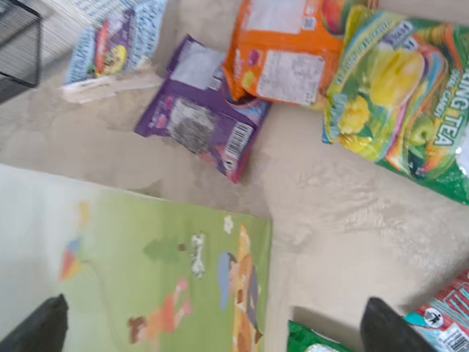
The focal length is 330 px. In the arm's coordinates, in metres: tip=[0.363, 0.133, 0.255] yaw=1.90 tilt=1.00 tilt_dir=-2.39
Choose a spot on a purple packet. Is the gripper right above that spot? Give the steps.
Purple packet: at (191, 112)
Where the gripper would land: (358, 295)
Gap right in the image: about -0.140 m
Gap up in the image: about 0.177 m
Image right, in the arm's axes = (cos(yaw), sin(yaw)) = (cos(1.90), sin(1.90)) = (-0.323, 0.946)
Image up, in the arm's axes = (-sin(yaw), cos(yaw)) = (-0.946, -0.323)
Move = gap right * image right + gap up * image up = -0.140 * (-0.323, 0.946) + 0.177 * (-0.946, -0.323) = (-0.122, -0.190) m
Goal = tip + move = (0.363, 0.133) + (-0.122, -0.190) = (0.241, -0.057) m
Distance to move = sqrt((-0.122)^2 + (-0.190)^2) = 0.226 m
Lined up (within 0.02 m)? 0.226 >= 0.02, so no
